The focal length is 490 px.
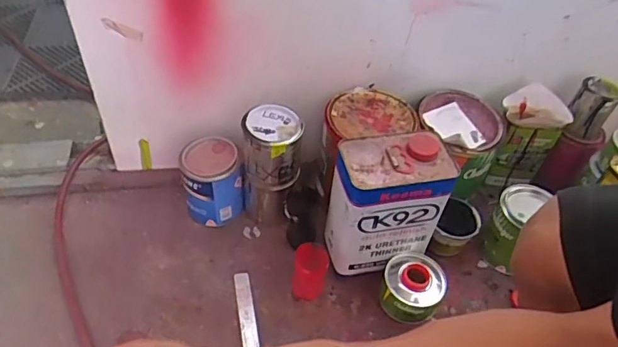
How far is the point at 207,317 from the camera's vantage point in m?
0.816

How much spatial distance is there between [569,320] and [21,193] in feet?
3.111

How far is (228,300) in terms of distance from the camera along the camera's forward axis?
32.84 inches

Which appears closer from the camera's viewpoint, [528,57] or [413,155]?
[413,155]

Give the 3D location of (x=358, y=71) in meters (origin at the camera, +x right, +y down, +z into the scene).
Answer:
(0.091, -0.188, 0.910)

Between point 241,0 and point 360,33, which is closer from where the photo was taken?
point 241,0

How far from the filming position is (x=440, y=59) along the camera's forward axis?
963 millimetres

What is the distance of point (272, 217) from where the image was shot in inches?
36.70

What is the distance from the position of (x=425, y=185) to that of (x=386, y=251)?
0.535 ft

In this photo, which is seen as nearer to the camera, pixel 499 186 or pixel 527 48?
pixel 527 48

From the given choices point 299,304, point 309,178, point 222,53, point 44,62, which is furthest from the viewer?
point 44,62

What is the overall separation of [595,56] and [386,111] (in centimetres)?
47.5

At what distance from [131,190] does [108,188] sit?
45 millimetres

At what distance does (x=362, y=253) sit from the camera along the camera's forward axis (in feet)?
2.704

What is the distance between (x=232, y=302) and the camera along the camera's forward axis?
0.832 m

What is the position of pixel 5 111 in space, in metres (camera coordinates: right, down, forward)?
(-0.692, -0.141, 1.126)

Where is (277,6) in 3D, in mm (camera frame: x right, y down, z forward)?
(-49, -257, 759)

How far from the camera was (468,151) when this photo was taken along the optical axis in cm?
86.5

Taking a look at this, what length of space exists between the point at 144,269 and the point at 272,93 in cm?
42.4

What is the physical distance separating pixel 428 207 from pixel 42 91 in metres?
0.940

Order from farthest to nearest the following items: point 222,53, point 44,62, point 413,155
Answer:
point 44,62, point 222,53, point 413,155

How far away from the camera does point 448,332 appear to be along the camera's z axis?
0.354 m

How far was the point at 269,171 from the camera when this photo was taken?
2.728 ft
